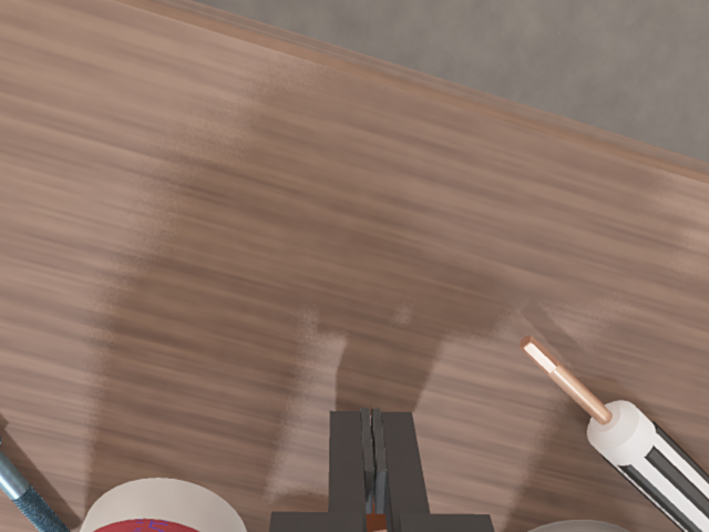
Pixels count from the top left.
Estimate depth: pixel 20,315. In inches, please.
I'd estimate 6.4 in.
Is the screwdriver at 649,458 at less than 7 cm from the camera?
No.
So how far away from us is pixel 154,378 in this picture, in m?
It's about 0.170 m away.
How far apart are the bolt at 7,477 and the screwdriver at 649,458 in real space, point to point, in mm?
Best guess: 164 mm.
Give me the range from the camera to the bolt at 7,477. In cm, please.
Roughly 17.3 cm from the viewpoint.
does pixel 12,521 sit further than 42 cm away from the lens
No.
